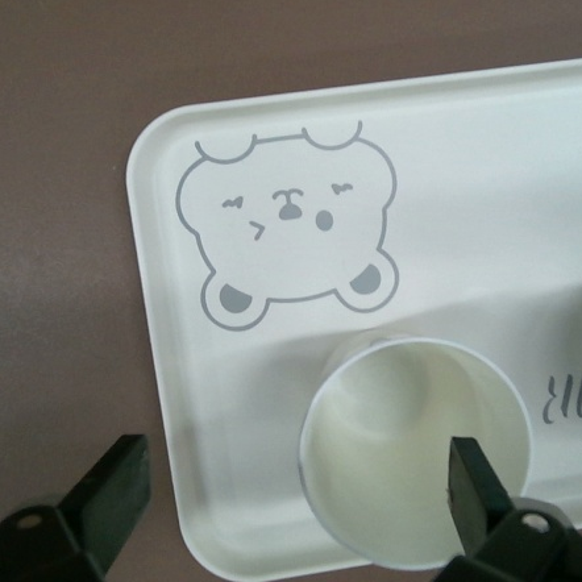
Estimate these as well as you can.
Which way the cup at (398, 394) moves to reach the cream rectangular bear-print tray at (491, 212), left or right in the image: right.
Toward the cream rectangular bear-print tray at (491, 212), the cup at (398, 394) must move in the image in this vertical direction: up.
